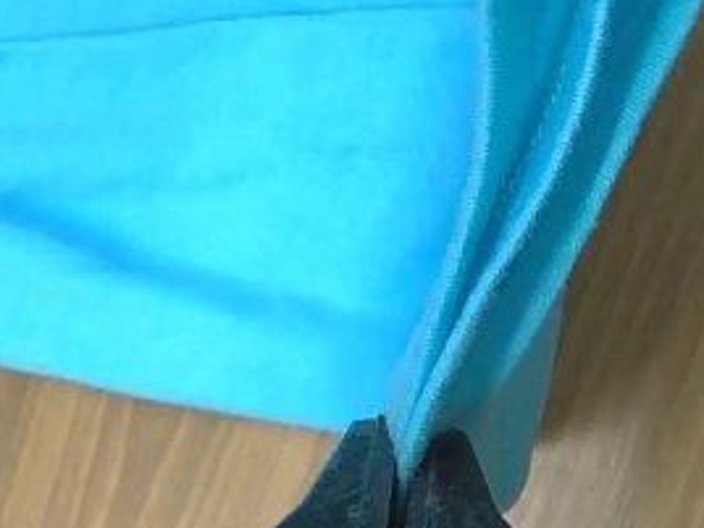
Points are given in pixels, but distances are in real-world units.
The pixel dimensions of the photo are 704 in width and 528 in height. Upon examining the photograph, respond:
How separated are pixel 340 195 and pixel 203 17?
6.0 centimetres

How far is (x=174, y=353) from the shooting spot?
0.871ft

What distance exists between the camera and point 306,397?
0.252 meters

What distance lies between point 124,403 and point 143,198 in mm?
54

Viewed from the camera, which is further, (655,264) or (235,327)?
(235,327)

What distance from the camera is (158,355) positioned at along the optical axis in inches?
10.51

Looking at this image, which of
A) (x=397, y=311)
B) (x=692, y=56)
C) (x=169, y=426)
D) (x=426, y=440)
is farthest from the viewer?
(x=169, y=426)

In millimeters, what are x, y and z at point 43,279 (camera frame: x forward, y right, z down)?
(280, -81, 5)

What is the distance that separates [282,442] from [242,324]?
0.102ft

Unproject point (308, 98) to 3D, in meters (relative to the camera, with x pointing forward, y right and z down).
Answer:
(0.255, -0.010, -0.040)

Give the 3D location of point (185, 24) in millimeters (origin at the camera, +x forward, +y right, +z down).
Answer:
(270, -42, -60)

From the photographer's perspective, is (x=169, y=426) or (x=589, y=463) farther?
(x=169, y=426)

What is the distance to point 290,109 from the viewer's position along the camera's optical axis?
0.257 m

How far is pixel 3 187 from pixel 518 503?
0.160 metres

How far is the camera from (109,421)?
0.910 feet

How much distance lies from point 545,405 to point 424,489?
0.407 ft

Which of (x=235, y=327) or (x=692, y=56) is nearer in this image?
(x=692, y=56)

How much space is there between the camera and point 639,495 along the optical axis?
0.225m

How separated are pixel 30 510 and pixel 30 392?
0.032 metres

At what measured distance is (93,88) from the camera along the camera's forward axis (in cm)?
27.8

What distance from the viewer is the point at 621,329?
22.7cm

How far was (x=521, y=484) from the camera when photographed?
0.750 ft

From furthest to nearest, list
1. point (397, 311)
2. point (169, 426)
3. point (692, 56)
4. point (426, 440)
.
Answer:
point (169, 426) > point (397, 311) > point (692, 56) > point (426, 440)
